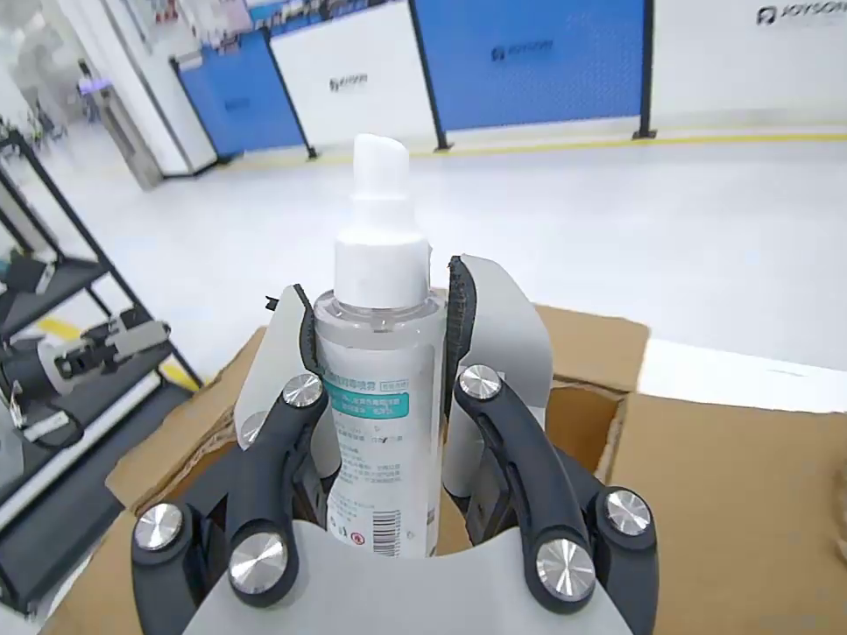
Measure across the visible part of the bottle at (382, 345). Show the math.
Actual size ≈ 3.2 cm
Edges: (317, 344), (443, 347)
Apparent size = √((443 - 317)² + (347 - 344)²) = 126 px
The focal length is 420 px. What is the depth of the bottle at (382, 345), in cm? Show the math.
Depth = focal length × actual size / apparent size = 420 × 3.2 / 126 = 10.7 cm
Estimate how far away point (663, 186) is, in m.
2.055
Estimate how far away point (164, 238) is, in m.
3.132
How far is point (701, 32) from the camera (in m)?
2.153
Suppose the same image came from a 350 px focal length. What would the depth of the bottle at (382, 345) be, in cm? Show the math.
Depth = focal length × actual size / apparent size = 350 × 3.2 / 126 = 8.9 cm
